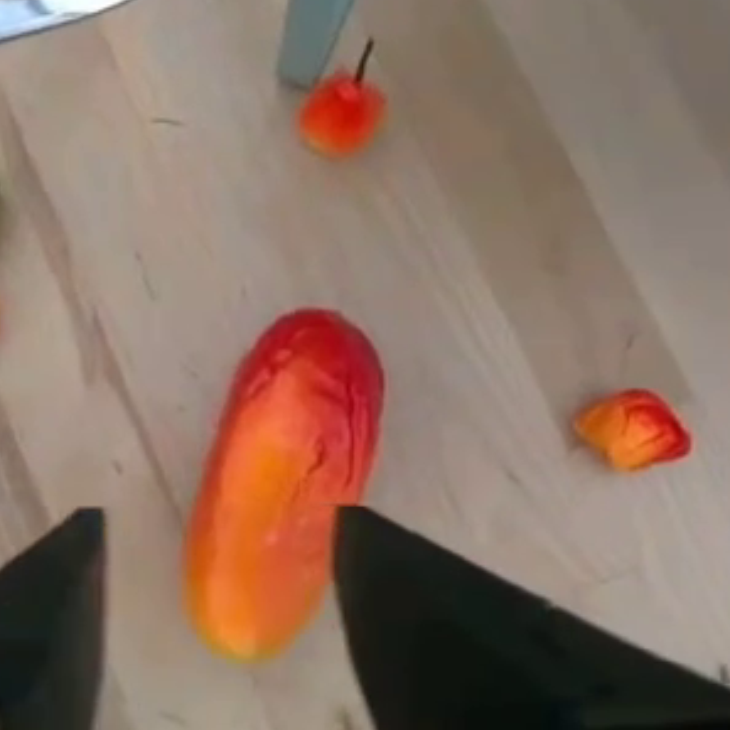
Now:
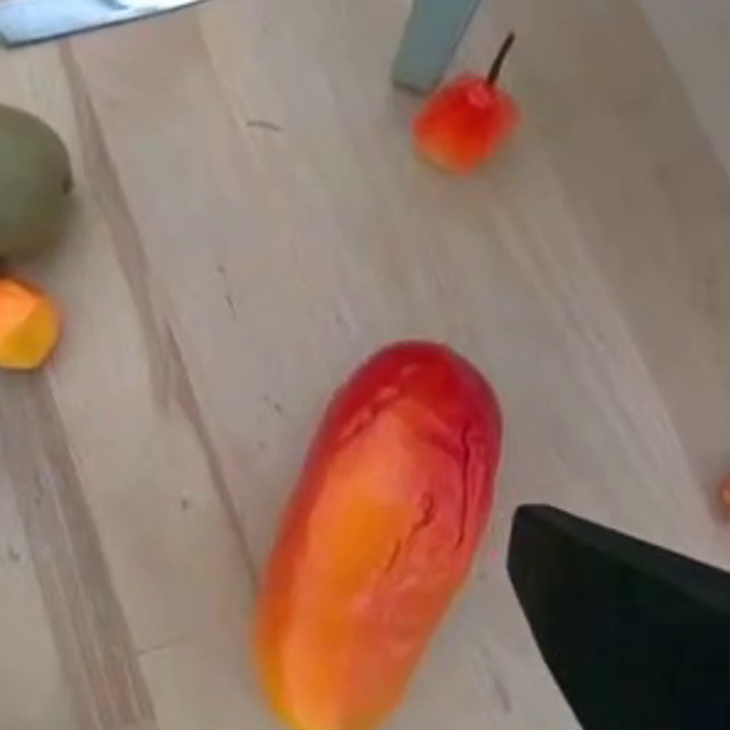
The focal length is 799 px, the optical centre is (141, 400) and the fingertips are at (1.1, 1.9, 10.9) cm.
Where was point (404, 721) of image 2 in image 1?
[316, 634]
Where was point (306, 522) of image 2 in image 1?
[220, 470]
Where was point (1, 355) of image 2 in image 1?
out of view
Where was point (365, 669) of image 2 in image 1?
[278, 592]
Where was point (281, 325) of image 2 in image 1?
[193, 301]
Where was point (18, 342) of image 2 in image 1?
out of view
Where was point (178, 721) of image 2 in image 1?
[125, 657]
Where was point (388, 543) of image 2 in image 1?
[290, 483]
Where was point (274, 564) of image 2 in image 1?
[196, 511]
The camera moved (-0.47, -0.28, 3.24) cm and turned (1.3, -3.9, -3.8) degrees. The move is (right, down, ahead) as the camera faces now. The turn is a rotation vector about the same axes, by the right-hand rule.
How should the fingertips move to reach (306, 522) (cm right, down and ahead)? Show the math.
In image 1: (220, 470)
Lens distortion: small
Without the rotation = (220, 470) rotated by (-1.3, 3.9, 3.8) degrees = (270, 496)
Shift in x = 270 - 306 = -36 px
Pixels from centre = 270 - 141 = 129 px
Depth = (focal length * move right - pixels from centre * move ahead) / shift = (799 * (-0.47) - 129 * 3.24) / (-36) = (-375.53 - 417.96) / (-36) = -793.49 / (-36) = 22.0 cm
Right of the camera = (x - centre x) * depth / focal length = (306 - 141) * 22.0 / 799 = 4.5 cm
Down from the camera = (y - centre y) * depth / focal length = (522 - 400) * 22.0 / 799 = 3.4 cm
Offset = (right, down, depth) - fingertips = (4.5, 3.4, 22.0) - (1.1, 1.9, 10.9) = (3.4, 1.5, 11.1) cm
Between the fingers? no
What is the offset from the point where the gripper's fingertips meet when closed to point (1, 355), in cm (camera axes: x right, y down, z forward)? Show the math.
In image 1: out of view, so can't triangulate
Depth by eye ≈ 26.5 cm
Right of the camera = (x - centre x) * depth / focal length = (1 - 141) * 26.5 / 799 = -4.6 cm
Down from the camera = (y - centre y) * depth / focal length = (355 - 400) * 26.5 / 799 = -1.5 cm
Offset = (right, down, depth) - fingertips = (-4.6, -1.5, 26.5) - (1.1, 1.9, 10.9) = (-5.7, -3.4, 15.6) cm
Between the fingers? no
